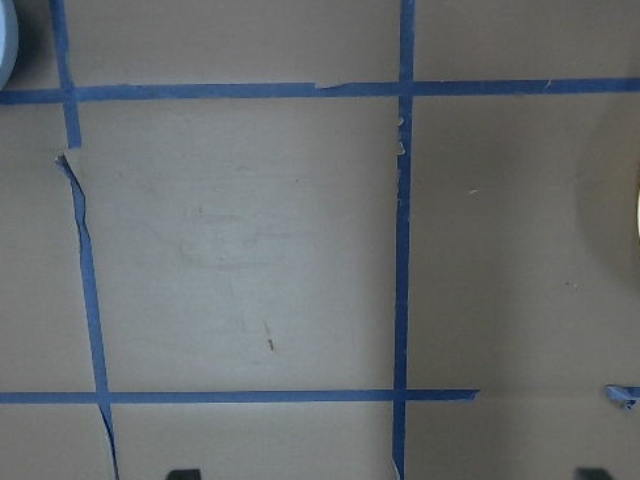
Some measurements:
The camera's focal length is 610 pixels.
Give the depth of the spot at x=436, y=240 relative to the camera. Report lengths in millimeters.
458 mm.
Estimate the distance that separates the spot at x=278, y=425 and the spot at x=15, y=420. Report lengths in millimeters.
217 mm.
Distance of the spot at x=475, y=205 relative to the spot at x=618, y=303? Report lengths in millimeters.
138 mm.
Depth of the spot at x=122, y=105 from the viewer? Report lengths in millimeters.
444 mm.
Find the distance between the spot at x=618, y=303 and the camera. Report lengths in millimeters.
464 mm.
